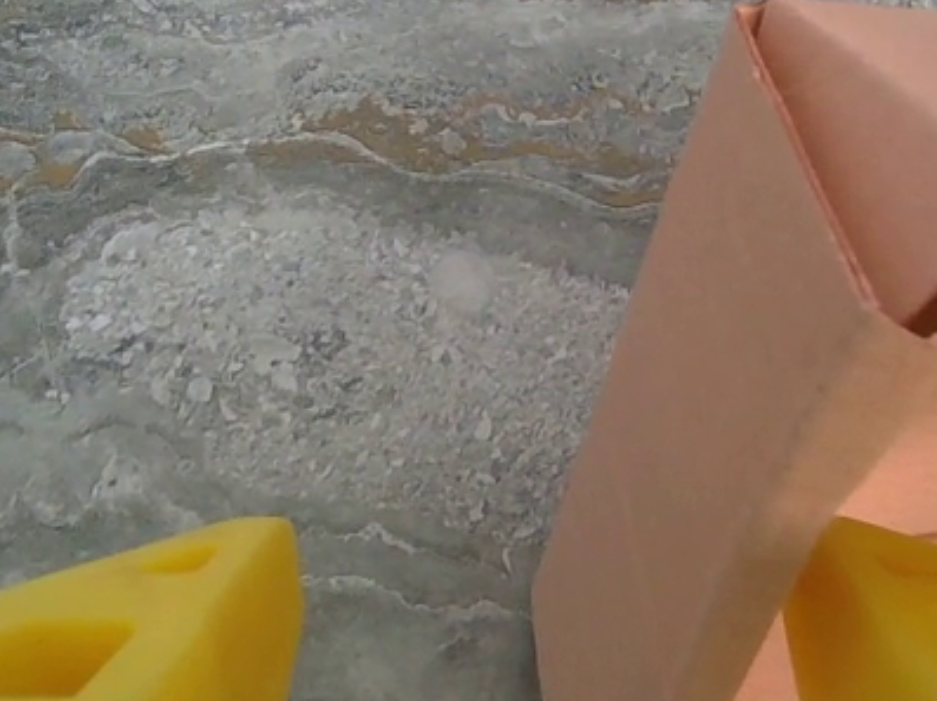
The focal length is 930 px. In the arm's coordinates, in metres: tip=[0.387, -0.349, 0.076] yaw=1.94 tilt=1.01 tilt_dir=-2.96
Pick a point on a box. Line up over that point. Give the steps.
Box: pixel (742, 433)
Spot straight below the gripper: (437, 634)
Offset right in the picture ≈ 0.012 m
Offset up in the picture ≈ 0.008 m
Picture right, in the arm's axes = (cos(yaw), sin(yaw)) = (cos(1.94), sin(1.94)) = (-0.361, 0.933)
Picture up, in the arm's axes = (-sin(yaw), cos(yaw)) = (-0.933, -0.361)
Move = offset right × picture right + offset up × picture up = 0.012 × (-0.361, 0.933) + 0.008 × (-0.933, -0.361) = (-0.012, 0.008) m
Target = tip + move = (0.387, -0.349) + (-0.012, 0.008) = (0.375, -0.341) m
Distance to move = √((-0.012)² + 0.008²) = 0.014 m
Already lined up (within 0.02 m)? 0.014 < 0.02, so yes
